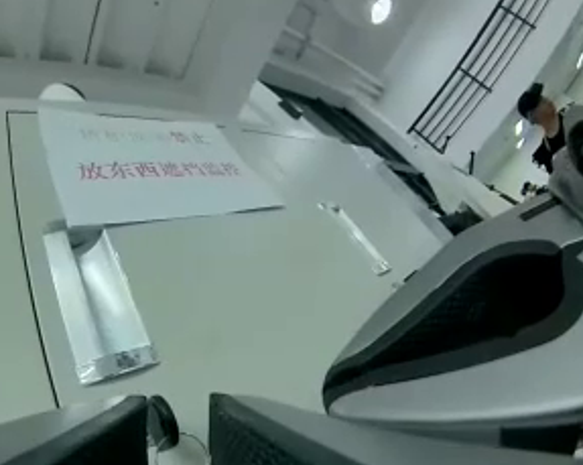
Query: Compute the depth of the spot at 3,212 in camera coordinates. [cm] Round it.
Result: 13
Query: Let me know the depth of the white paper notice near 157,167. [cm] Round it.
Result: 25
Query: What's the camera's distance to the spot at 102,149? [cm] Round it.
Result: 23
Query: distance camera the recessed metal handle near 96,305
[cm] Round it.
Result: 14
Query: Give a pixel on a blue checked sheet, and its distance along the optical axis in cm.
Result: no blue checked sheet visible
